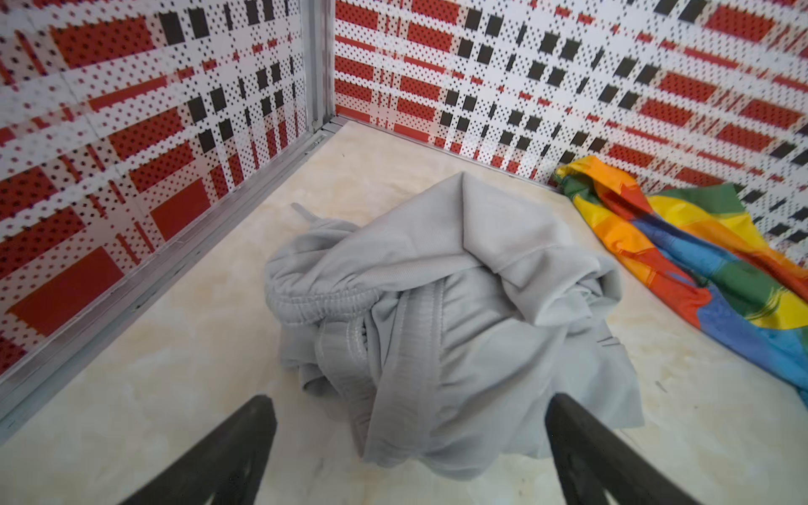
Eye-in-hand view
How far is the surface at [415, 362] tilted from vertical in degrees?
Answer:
72
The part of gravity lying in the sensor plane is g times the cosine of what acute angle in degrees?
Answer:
47
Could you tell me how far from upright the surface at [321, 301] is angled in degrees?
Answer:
5
